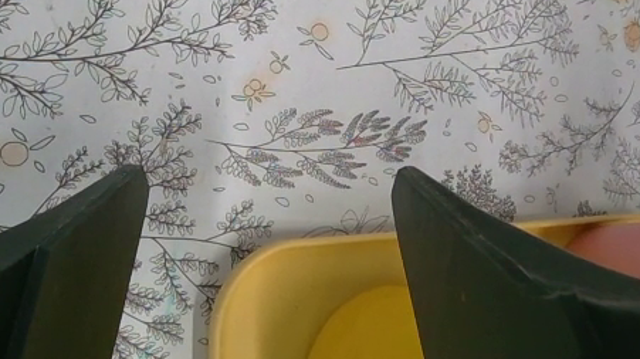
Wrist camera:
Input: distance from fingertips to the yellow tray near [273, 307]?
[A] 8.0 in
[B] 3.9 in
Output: B
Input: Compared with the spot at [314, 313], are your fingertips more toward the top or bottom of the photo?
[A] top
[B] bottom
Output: A
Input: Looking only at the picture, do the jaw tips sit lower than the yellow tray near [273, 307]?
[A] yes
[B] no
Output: B
